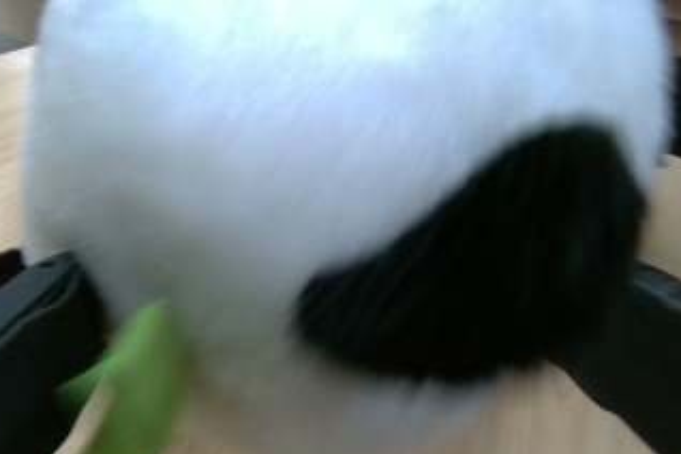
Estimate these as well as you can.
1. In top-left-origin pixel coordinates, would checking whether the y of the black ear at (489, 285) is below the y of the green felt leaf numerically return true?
Yes
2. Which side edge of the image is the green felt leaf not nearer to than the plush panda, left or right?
Right
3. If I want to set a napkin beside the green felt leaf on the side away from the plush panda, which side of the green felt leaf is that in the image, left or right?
Left
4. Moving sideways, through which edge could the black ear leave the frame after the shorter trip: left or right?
Right
